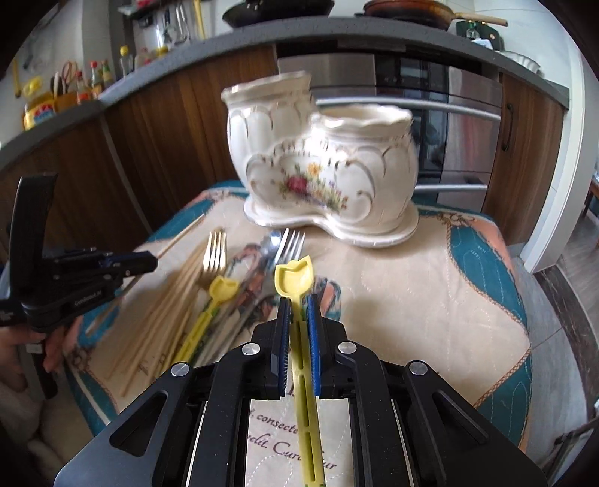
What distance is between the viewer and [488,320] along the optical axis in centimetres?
12.5

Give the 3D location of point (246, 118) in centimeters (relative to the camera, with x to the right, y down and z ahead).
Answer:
(-4.2, -10.1, 15.8)

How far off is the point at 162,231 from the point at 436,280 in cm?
32.6

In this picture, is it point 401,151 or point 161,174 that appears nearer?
point 401,151

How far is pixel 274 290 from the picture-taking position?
0.609 feet

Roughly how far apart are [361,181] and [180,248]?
8.39 inches

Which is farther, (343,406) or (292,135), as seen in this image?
(292,135)

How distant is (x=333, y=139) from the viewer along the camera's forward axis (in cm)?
14.6

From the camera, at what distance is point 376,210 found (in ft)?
0.54

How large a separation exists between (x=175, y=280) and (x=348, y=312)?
0.17 m

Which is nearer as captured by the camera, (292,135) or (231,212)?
(292,135)

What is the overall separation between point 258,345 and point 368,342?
0.288 feet

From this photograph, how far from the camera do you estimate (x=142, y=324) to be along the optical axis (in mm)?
170

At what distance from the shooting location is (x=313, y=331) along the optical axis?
9.0 cm

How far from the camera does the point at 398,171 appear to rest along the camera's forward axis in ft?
0.48

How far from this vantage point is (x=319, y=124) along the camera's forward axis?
149mm

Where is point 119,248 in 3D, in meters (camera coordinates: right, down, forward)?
(-0.476, 0.003, 0.475)

